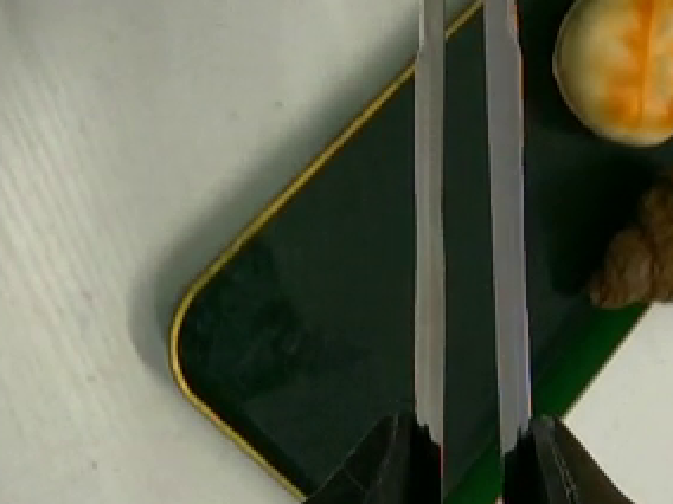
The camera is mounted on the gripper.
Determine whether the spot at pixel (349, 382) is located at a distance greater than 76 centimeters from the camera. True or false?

false

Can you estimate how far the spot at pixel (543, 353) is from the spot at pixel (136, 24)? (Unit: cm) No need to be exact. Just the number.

24

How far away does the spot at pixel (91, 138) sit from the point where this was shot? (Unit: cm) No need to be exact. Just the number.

32

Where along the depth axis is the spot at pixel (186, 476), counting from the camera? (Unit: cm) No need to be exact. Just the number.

36

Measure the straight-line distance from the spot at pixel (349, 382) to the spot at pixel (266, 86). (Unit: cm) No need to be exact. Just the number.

12

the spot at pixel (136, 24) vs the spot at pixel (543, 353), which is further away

spot at pixel (543, 353)

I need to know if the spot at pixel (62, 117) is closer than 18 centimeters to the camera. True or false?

false

